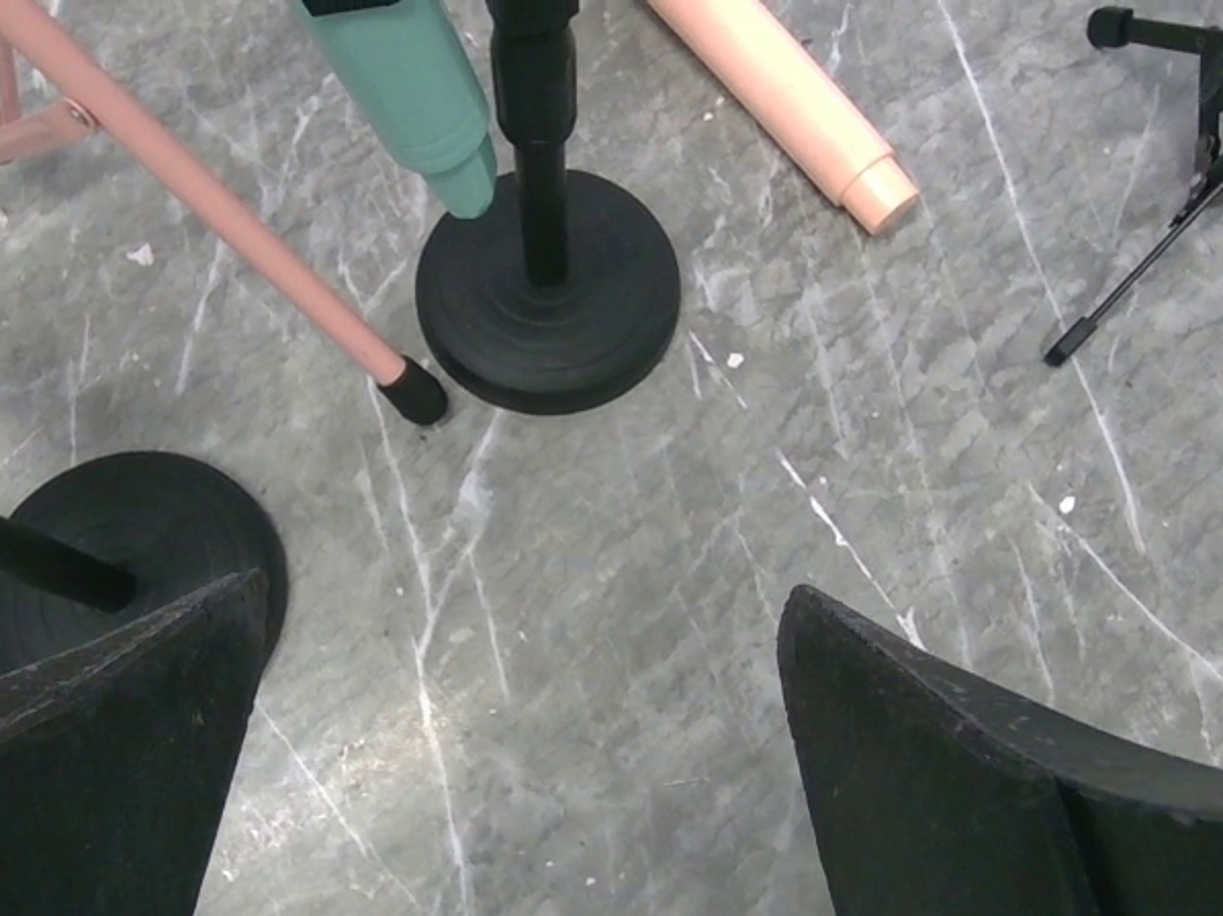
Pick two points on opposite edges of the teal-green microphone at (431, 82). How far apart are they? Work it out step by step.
True size ≈ 3.0 cm
Opposite edges: (368, 120), (468, 60)
Apparent size = √((468 - 368)² + (120 - 60)²) = 117 px
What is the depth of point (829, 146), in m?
0.36
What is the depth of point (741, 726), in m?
0.32
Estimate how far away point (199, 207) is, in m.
0.27
